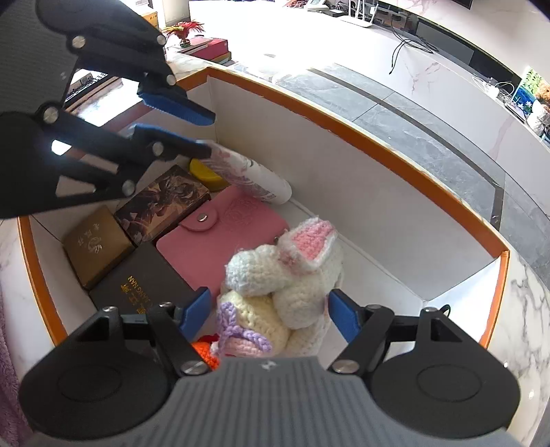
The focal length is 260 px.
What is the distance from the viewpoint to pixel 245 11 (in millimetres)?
1387

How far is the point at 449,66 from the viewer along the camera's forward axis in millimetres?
885

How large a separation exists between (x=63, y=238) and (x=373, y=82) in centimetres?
155.7

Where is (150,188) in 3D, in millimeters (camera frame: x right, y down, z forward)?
(-124, -45, 242)

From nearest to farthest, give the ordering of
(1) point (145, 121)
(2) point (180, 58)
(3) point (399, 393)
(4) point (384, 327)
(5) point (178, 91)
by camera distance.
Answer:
(3) point (399, 393), (4) point (384, 327), (5) point (178, 91), (1) point (145, 121), (2) point (180, 58)

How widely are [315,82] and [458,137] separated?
2.671 ft

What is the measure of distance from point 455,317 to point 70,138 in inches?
9.25

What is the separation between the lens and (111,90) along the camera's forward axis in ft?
1.366

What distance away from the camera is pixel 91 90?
40.4 cm

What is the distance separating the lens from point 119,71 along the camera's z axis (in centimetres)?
9.7

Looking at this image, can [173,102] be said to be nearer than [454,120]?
Yes

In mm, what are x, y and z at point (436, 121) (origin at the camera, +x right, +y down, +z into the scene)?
(882, -588, 1069)

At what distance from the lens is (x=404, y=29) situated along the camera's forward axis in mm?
1034

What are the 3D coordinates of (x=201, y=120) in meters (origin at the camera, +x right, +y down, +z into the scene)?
(-0.048, -0.076, 0.162)

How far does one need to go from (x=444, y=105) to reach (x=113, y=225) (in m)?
1.494

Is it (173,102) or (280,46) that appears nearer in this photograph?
(173,102)

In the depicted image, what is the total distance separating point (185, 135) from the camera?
0.248 metres

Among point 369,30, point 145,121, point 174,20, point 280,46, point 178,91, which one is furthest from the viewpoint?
point 174,20

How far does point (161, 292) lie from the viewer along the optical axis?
0.180 m

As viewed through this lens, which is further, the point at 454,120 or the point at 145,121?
the point at 454,120

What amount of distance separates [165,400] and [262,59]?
66.80 inches

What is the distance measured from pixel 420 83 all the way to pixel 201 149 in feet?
4.666

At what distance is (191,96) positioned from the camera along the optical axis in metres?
0.218
